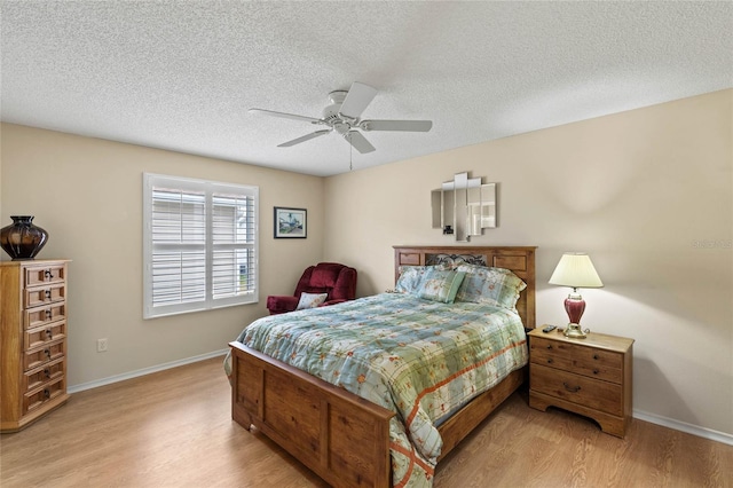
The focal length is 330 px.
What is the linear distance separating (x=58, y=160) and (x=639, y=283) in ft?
16.9

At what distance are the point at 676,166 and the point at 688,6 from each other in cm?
142

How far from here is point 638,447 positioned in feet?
7.52

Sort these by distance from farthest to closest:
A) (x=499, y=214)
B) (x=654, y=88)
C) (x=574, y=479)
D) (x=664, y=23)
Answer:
1. (x=499, y=214)
2. (x=654, y=88)
3. (x=574, y=479)
4. (x=664, y=23)

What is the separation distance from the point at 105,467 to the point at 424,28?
3.16m

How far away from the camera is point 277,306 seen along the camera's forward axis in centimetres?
416

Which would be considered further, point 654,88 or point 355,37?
point 654,88

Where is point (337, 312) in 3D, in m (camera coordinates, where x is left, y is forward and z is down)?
(0.26, 2.94, 0.60)

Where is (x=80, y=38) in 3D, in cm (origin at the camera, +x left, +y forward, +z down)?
(149, 174, -107)

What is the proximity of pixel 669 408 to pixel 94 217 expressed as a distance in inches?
208

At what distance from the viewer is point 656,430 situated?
8.23 ft

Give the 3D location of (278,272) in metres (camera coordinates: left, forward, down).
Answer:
(1.26, 4.81, 0.40)

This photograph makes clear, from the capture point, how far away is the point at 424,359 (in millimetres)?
1948

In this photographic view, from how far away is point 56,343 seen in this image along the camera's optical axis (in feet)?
9.38

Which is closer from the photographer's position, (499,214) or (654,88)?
(654,88)

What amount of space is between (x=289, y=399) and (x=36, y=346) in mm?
2180

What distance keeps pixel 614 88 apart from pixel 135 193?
173 inches

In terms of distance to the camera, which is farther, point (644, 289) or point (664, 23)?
point (644, 289)

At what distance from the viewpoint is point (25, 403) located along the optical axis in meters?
2.54

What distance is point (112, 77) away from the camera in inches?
84.3

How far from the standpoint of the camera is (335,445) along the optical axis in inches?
72.7

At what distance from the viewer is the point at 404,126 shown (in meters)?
2.31

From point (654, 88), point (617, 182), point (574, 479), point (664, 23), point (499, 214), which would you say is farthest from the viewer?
point (499, 214)
